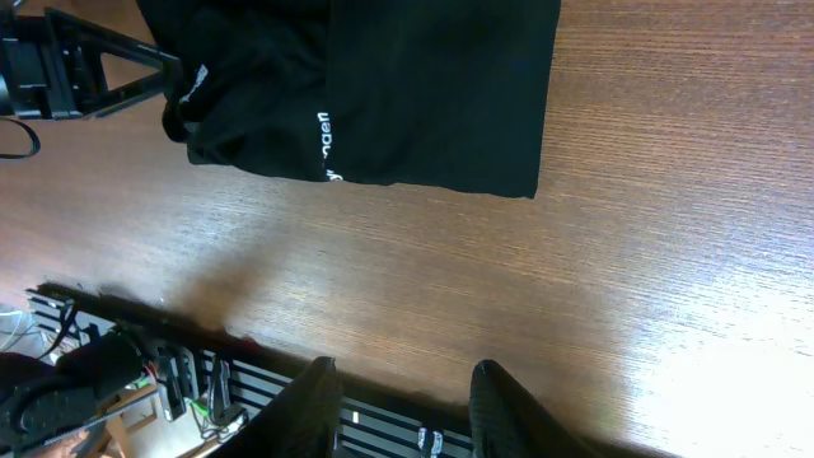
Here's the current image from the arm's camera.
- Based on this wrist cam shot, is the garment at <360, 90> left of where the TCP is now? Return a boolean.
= True
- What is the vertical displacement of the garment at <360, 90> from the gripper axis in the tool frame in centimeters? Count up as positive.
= 3.8
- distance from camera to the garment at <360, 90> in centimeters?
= 29.5
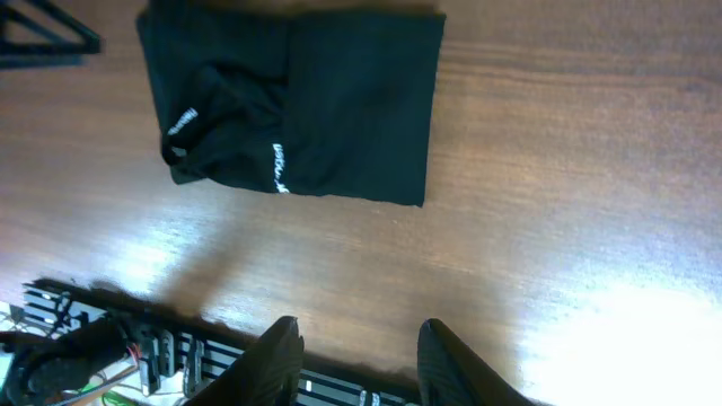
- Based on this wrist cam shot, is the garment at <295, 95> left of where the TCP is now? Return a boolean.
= True
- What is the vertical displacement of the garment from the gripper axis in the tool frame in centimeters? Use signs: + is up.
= 2.0
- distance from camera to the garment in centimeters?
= 34.1
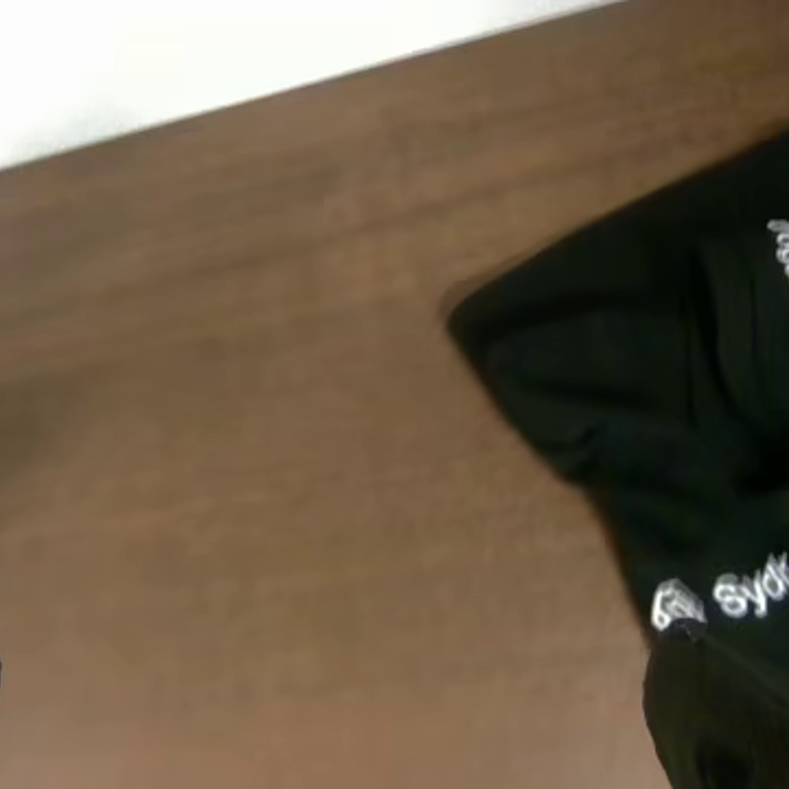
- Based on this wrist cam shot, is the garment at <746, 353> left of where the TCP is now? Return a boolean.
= False
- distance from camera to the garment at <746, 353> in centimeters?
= 29.5
